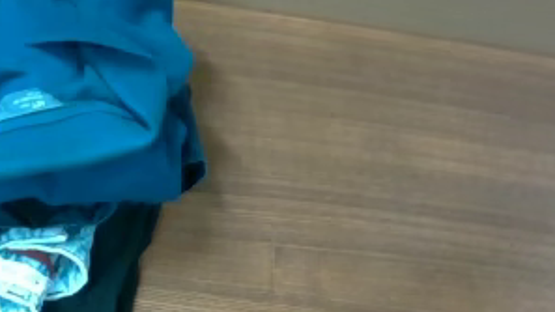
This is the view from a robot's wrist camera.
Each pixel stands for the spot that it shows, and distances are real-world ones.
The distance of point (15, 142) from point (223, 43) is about 321 millimetres.
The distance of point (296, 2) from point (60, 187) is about 386 millimetres.
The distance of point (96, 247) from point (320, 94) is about 282 millimetres.
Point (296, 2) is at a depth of 667 millimetres.
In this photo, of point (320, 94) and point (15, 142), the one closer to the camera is point (15, 142).
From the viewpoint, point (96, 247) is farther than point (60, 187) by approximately 77 millimetres.
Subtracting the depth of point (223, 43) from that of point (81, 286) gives -216 millimetres.
